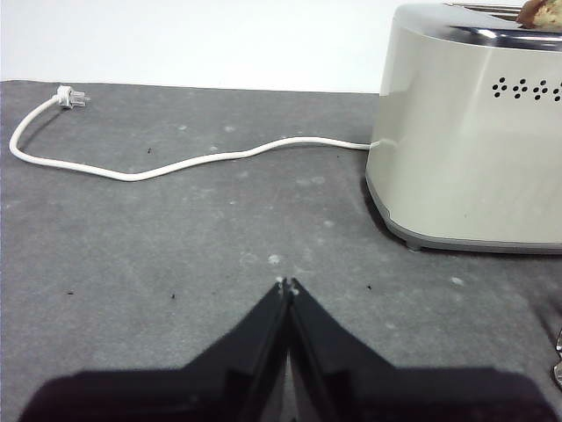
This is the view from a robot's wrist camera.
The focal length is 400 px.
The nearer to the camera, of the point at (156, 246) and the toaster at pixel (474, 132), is the toaster at pixel (474, 132).
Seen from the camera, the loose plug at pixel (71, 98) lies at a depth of 0.59m.
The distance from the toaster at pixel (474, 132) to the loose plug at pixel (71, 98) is 0.56m.
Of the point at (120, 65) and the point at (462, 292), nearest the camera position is the point at (462, 292).
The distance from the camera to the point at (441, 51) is 0.26m.
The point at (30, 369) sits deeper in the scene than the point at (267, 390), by 0.14m.
